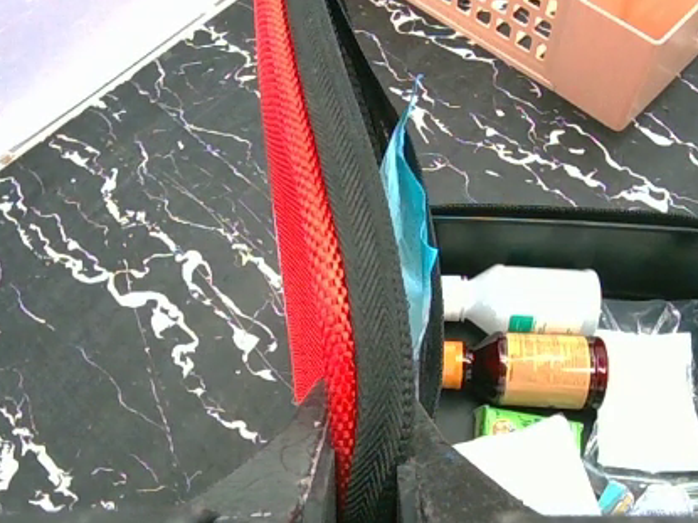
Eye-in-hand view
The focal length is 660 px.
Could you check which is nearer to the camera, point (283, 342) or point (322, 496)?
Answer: Point (322, 496).
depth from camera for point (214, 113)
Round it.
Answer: ~55 cm.
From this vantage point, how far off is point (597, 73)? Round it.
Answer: ~49 cm.
